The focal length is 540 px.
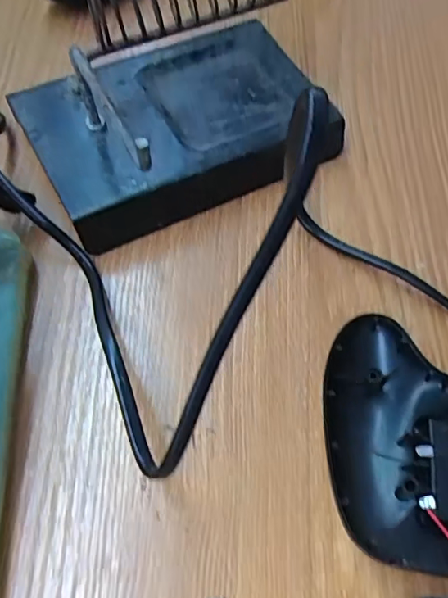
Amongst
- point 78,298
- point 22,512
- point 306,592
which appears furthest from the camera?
point 78,298

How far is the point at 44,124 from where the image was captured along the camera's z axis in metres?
0.259

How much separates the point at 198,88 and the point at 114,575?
0.217 meters

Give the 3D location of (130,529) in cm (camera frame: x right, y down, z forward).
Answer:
(-3.1, 7.8, 17.4)

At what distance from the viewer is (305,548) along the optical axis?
6.48 inches

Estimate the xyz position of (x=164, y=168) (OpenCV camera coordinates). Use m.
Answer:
(-0.023, -0.051, 0.241)

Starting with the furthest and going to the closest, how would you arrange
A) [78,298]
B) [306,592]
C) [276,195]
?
[276,195]
[78,298]
[306,592]

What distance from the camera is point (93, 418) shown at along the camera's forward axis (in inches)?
7.83

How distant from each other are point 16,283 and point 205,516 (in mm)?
118

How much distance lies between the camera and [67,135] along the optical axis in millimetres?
255

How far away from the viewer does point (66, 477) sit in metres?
0.186

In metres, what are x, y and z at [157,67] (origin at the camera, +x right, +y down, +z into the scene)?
(-0.028, -0.104, 0.281)

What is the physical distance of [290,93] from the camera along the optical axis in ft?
0.877

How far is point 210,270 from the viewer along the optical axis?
0.766 feet

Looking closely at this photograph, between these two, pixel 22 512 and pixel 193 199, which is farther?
pixel 193 199

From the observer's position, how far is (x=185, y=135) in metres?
0.254

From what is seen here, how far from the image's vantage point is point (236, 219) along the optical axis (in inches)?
9.76

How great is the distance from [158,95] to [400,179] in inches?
4.62

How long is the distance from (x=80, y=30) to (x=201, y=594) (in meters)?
0.295

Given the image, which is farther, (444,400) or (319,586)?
(444,400)

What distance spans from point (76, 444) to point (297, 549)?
87 millimetres

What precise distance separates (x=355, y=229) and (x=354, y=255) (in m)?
0.021
